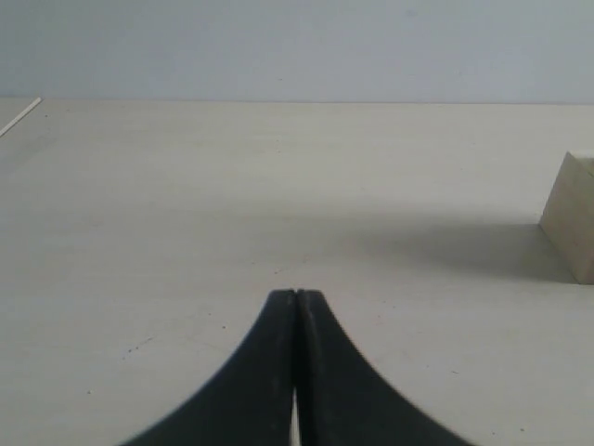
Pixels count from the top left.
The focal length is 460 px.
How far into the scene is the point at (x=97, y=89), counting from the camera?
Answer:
Looks like 66.0 centimeters.
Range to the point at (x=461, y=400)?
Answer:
The camera is 28.2 centimeters from the point at (x=461, y=400).
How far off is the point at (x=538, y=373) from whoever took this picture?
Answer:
Maybe 29.9 centimeters.
